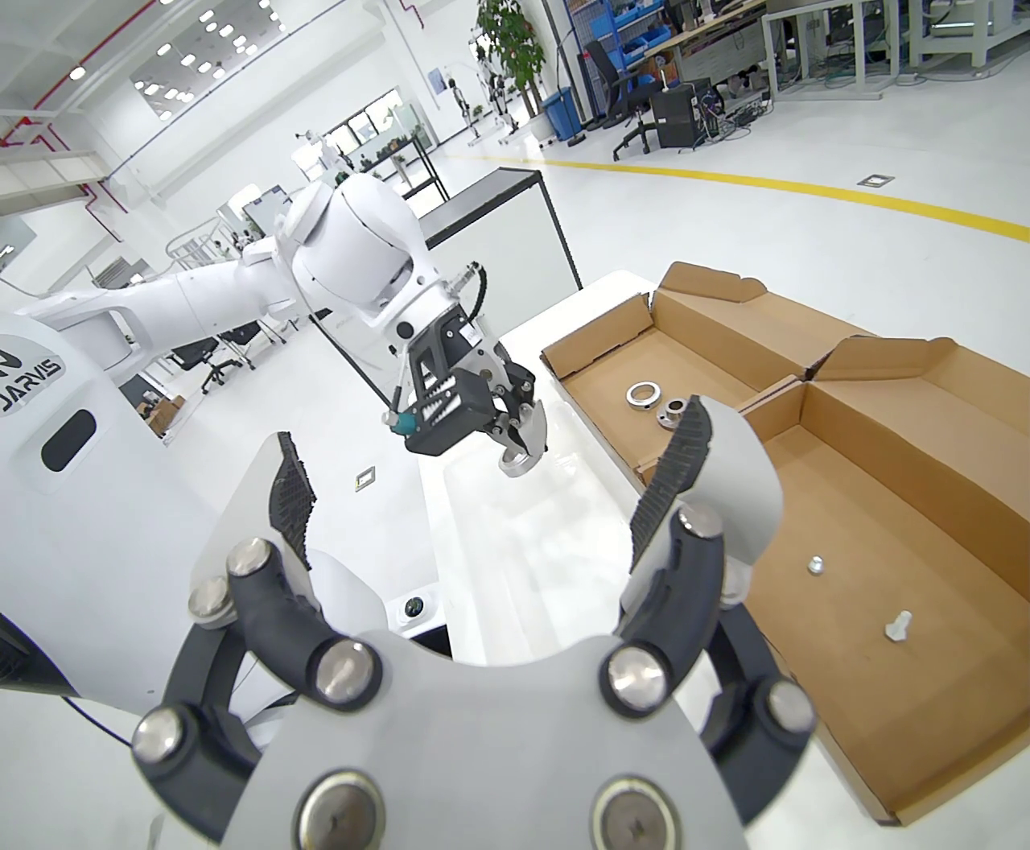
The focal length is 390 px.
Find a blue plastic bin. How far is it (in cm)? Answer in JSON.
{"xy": [562, 108], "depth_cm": 429.1}
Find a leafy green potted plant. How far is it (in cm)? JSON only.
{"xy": [516, 40], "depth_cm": 423.1}
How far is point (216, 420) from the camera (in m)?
3.546
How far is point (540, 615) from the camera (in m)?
0.439
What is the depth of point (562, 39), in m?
4.055
